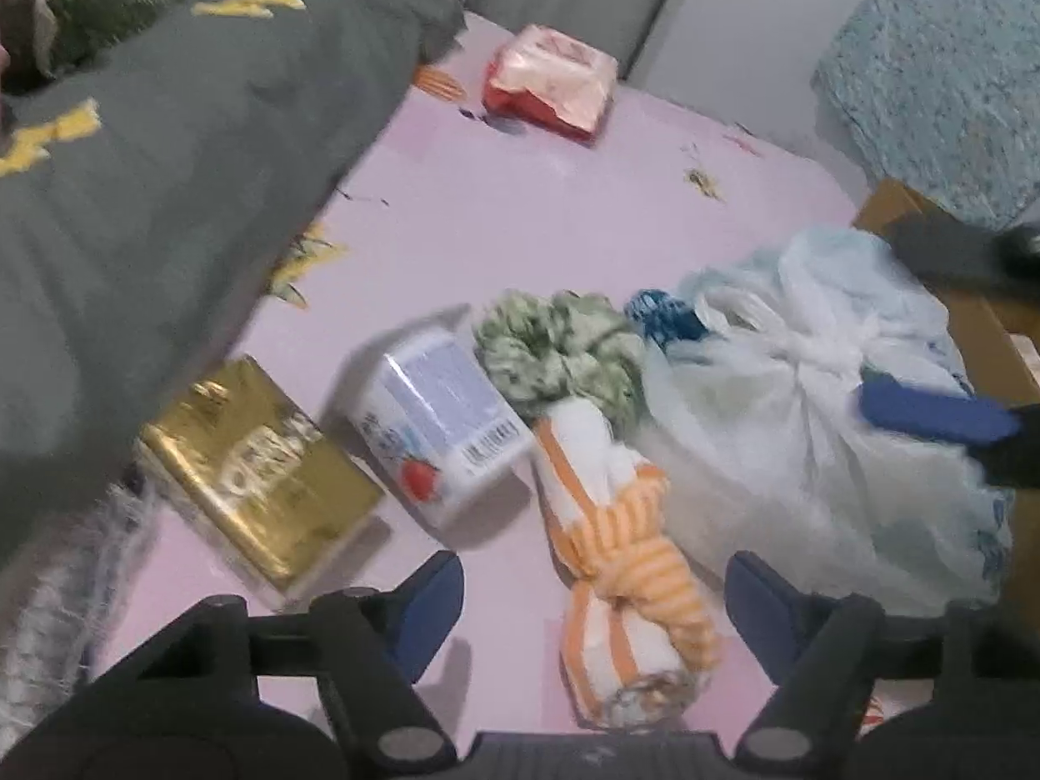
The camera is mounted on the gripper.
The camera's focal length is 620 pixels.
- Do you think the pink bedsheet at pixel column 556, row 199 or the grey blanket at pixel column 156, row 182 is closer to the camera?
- The grey blanket is the nearer one.
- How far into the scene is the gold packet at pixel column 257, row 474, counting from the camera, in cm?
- The gold packet at pixel column 257, row 474 sits about 17.4 cm away.
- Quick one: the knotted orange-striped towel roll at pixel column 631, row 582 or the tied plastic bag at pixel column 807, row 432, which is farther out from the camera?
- Looks like the tied plastic bag.
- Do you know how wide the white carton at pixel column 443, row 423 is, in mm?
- That'd be about 51 mm.
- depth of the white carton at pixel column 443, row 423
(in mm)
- Maybe 204 mm.
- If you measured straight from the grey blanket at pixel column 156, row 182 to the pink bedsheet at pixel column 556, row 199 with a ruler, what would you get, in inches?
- approx 11.1 in
